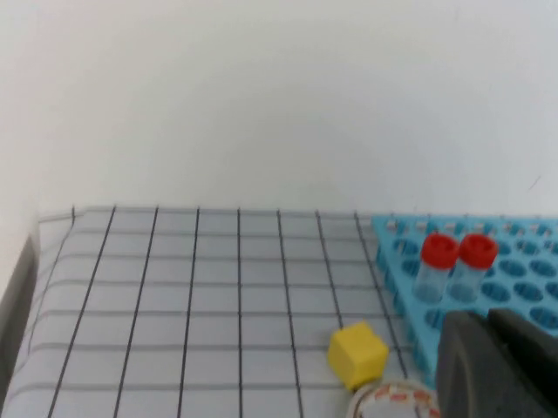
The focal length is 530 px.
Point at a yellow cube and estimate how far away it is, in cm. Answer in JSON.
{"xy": [357, 353], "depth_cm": 46.4}
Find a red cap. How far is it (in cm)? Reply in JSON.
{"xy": [440, 248], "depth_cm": 47.7}
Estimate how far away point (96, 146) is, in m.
0.63
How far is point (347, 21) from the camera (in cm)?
55.9
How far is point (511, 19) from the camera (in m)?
0.56
